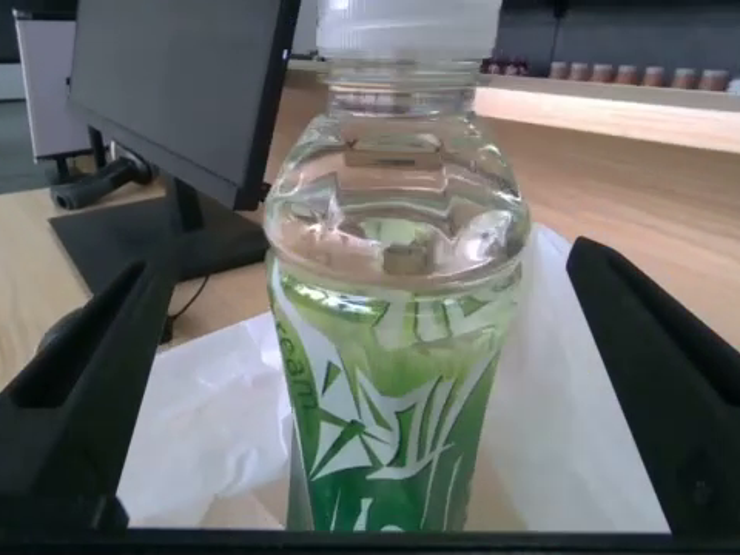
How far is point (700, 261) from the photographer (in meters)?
0.358

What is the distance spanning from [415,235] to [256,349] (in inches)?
5.51

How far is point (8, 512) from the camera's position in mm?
58

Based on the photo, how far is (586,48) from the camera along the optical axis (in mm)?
1792

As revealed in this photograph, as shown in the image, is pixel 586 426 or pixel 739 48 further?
pixel 739 48

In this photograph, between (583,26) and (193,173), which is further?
(583,26)

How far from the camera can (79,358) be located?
83 millimetres

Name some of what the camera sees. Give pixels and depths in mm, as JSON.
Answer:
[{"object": "bottle", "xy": [390, 309], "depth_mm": 99}]

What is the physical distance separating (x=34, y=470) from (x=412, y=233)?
7.0 centimetres

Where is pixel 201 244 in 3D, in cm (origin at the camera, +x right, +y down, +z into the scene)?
(-16.4, -3.0, 48.1)

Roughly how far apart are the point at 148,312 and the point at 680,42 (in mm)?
1954

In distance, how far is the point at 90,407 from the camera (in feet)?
0.247

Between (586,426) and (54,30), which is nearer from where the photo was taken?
(586,426)

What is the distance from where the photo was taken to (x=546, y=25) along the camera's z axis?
185.1 centimetres

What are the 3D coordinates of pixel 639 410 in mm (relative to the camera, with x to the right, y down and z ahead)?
(49, 25, 96)

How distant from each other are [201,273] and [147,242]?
8.4 cm

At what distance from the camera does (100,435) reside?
0.079 m

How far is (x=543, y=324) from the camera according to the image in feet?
0.640
